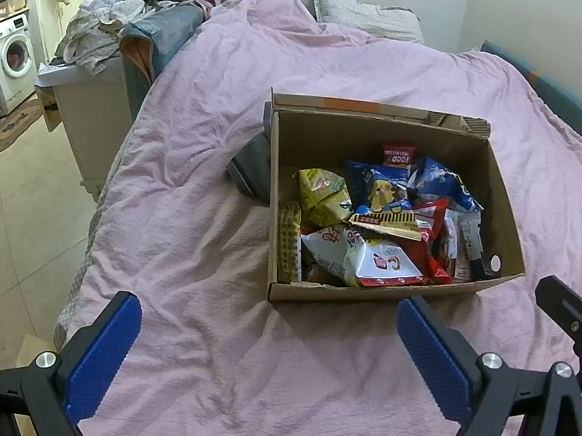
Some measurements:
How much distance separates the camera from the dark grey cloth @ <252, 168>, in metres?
0.417 metres

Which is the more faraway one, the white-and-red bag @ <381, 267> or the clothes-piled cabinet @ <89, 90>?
the clothes-piled cabinet

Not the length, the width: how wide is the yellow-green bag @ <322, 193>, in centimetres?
5.2 centimetres

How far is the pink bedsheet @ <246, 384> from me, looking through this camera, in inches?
9.4 inches

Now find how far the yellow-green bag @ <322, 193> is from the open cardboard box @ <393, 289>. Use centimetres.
12.6 centimetres

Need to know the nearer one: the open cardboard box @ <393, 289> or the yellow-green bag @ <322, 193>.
the open cardboard box

